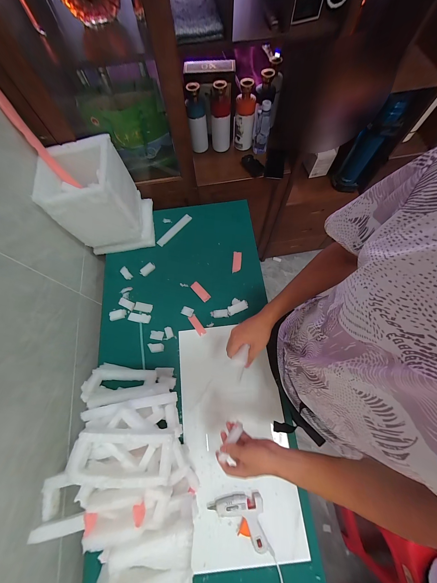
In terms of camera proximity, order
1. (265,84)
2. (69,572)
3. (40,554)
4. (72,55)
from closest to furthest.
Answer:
(40,554), (69,572), (72,55), (265,84)

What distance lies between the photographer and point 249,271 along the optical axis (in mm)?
795

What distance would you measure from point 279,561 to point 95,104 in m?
1.311

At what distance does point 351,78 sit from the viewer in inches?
25.31

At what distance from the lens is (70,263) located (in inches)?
27.62

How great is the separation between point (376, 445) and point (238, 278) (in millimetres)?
580

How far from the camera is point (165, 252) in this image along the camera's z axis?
32.40 inches

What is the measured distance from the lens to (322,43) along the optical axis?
0.531 m

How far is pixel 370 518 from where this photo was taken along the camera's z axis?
31.6 cm

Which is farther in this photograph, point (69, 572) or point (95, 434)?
point (69, 572)

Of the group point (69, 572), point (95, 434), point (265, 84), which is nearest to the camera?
point (95, 434)

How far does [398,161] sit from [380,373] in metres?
1.046

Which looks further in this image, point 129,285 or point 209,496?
point 129,285

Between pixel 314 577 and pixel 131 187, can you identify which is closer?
pixel 314 577

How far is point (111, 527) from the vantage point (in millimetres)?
383

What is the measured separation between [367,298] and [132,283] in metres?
0.724

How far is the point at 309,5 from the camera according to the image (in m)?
0.490

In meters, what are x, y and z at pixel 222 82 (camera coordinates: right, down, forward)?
(0.015, -0.701, 0.710)

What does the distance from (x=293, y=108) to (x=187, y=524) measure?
1.180 metres

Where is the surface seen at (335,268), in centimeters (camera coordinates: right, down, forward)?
(24.2, -4.8, 43.8)

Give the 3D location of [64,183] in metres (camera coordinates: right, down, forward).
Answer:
(-0.454, -0.317, 0.623)

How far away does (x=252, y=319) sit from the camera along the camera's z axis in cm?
46.6

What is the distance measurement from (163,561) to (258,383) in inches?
15.98
